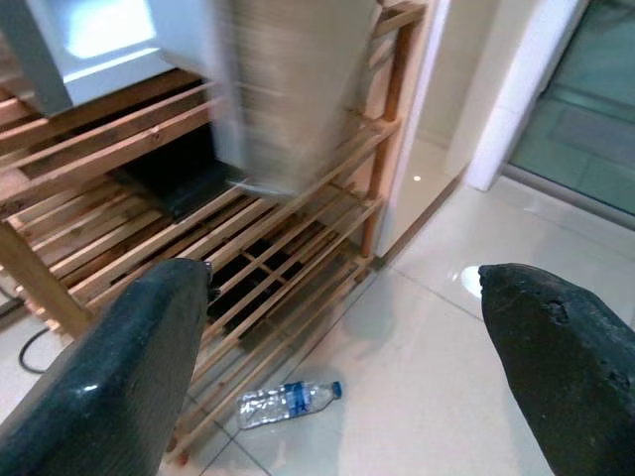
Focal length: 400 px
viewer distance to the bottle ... 0.773 m
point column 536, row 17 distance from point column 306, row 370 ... 0.955 m
